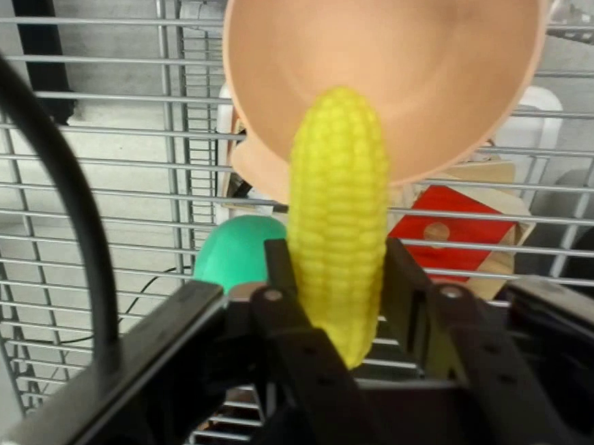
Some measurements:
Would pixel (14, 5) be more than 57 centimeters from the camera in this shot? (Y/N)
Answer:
Y.
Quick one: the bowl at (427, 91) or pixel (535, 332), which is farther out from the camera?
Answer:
Farther: the bowl at (427, 91)
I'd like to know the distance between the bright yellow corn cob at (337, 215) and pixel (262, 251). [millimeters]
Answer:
That's roughly 113 millimeters.
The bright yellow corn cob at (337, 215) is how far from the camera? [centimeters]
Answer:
Close to 15.0 centimeters.
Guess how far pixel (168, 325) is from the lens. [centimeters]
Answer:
Its depth is about 10.8 centimeters.
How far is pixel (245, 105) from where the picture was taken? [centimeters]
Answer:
Close to 21.6 centimeters.
